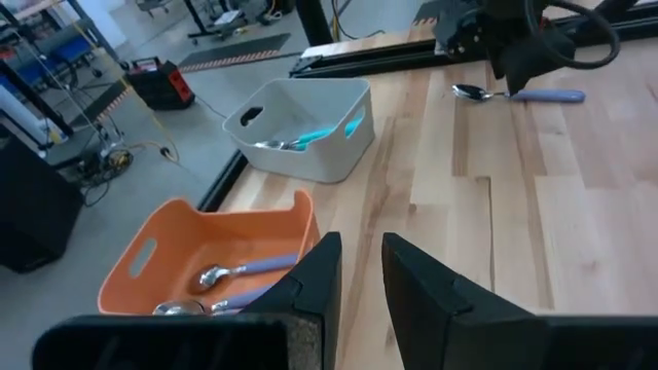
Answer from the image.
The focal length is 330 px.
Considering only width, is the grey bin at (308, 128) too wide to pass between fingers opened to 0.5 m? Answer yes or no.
No.
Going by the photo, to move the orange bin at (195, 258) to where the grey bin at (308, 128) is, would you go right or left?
Right.
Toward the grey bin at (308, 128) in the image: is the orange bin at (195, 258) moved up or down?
Up.
